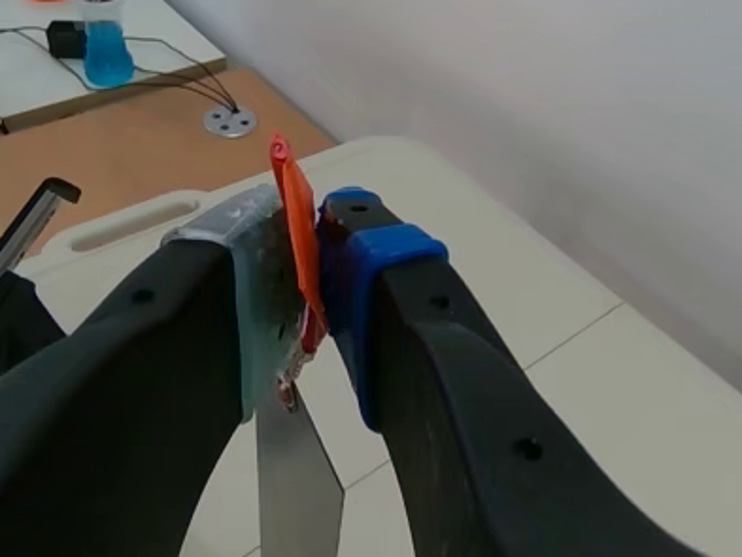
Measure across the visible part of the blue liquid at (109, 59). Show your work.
True size ≈ 9.2 cm
Opposite edges: (109, 21), (109, 85)
Size in pixels = 85 − 21 = 64 px
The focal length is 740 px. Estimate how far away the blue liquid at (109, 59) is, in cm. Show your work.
Distance from the camera = focal length × true size ÷ size in pixels = 740 × 9.2 ÷ 64 = 106.4 cm
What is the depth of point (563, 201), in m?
0.765
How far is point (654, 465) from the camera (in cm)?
46.4
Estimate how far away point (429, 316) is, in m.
0.089
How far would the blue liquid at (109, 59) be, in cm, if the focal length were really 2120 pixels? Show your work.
Distance from the camera = focal length × true size ÷ size in pixels = 2120 × 9.2 ÷ 64 = 304.8 cm
